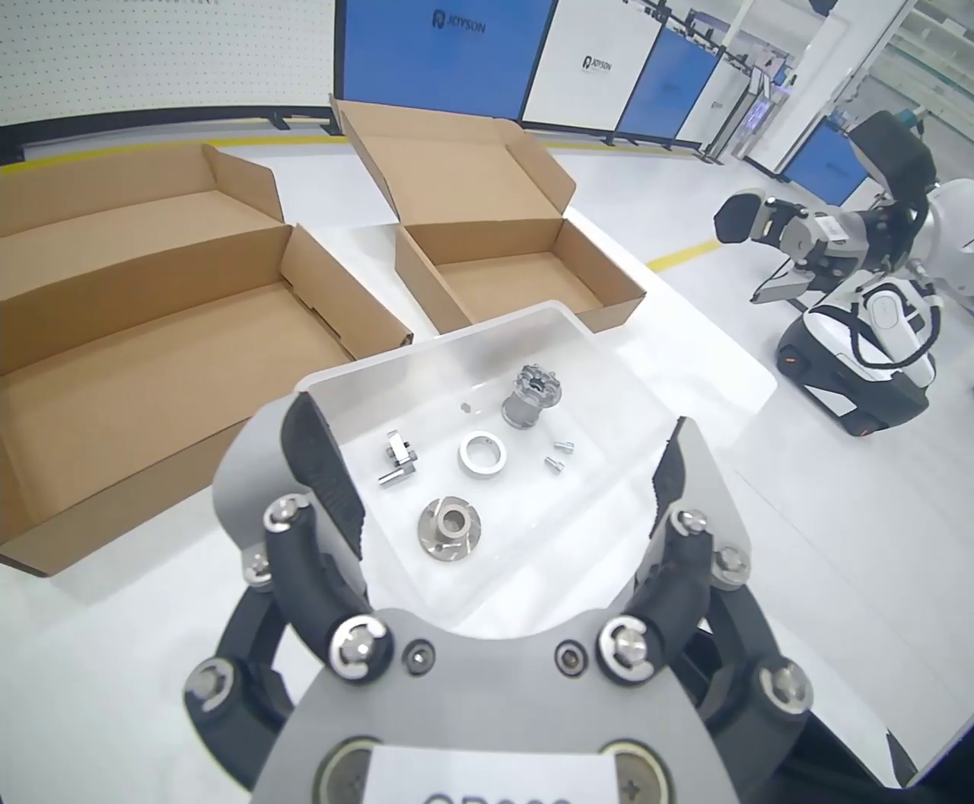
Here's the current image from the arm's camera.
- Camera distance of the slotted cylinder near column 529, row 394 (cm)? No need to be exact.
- Looks like 39 centimeters.
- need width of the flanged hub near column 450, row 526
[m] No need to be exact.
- Roughly 0.06 meters.
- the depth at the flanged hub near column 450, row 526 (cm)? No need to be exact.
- The flanged hub near column 450, row 526 sits about 33 centimeters away.
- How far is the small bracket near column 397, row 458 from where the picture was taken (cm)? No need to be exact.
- The depth is 34 centimeters.
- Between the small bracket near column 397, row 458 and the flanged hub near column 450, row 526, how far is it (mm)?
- Just about 79 millimeters.
